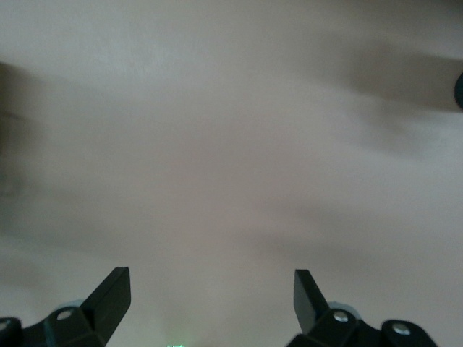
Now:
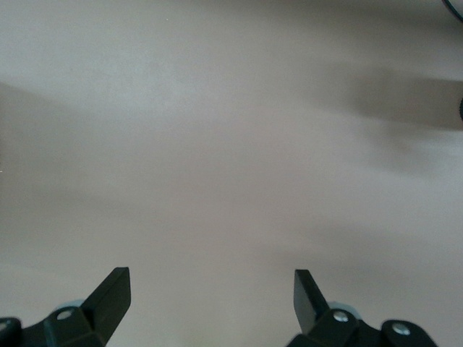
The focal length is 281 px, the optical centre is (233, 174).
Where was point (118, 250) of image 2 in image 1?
[95, 227]
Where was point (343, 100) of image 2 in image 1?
[338, 74]
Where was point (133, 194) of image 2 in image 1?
[111, 167]
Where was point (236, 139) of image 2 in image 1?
[224, 112]
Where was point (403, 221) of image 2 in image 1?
[389, 202]
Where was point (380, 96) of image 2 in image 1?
[375, 72]
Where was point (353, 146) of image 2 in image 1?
[345, 124]
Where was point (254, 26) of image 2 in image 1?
out of view
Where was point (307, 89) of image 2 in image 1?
[301, 60]
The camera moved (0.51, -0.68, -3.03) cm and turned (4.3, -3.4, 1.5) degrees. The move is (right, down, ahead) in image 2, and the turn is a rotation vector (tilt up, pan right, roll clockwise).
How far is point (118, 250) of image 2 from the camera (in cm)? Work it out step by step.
Match in image 1: (95, 227)
Lens distortion: small
With the camera's turn undone = (95, 227) rotated by (-4.3, 3.4, -1.5) degrees = (115, 251)
Disparity in x = 115 − 118 = -3 px, too small to triangulate
Depth by eye ≈ 64.0 cm
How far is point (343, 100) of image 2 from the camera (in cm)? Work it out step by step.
Match in image 1: (338, 74)
Lens distortion: small
With the camera's turn undone = (338, 74) rotated by (-4.3, 3.4, -1.5) degrees = (352, 92)
Disparity in x = 352 − 343 = 9 px, too small to triangulate
Depth by eye ≈ 56.9 cm
